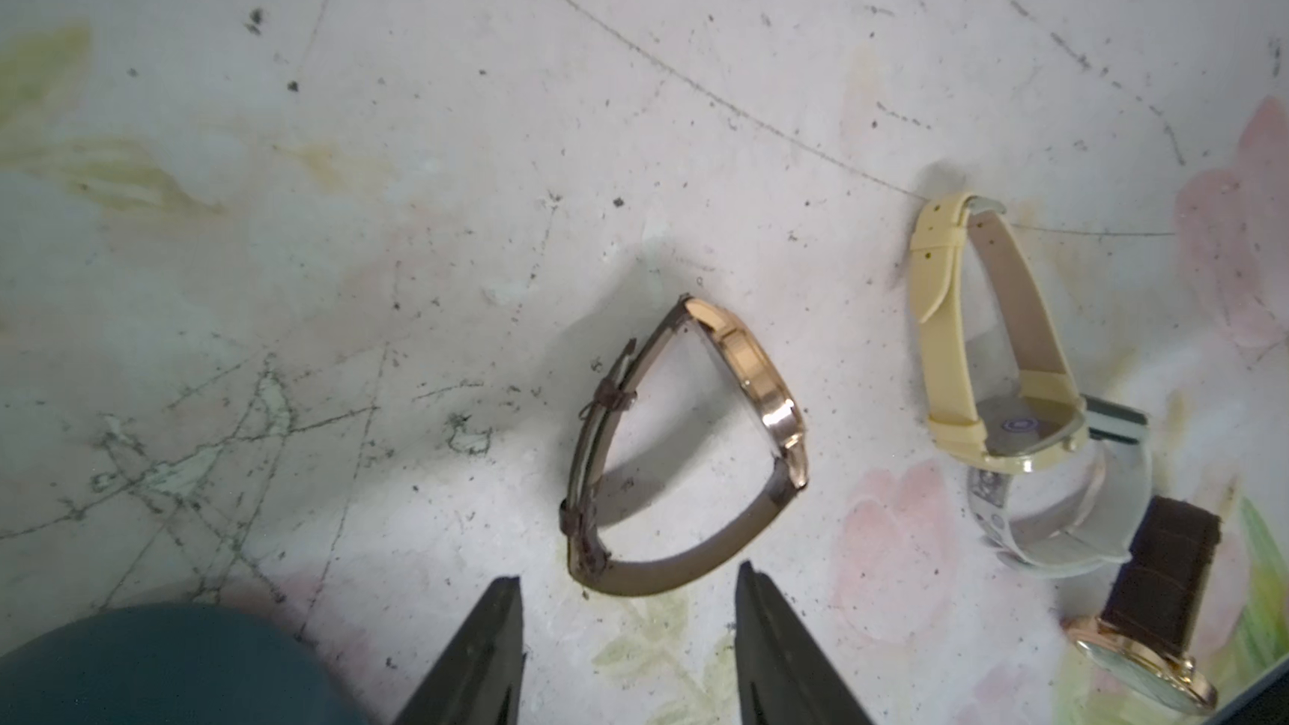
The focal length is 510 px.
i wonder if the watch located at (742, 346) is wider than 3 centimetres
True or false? True.
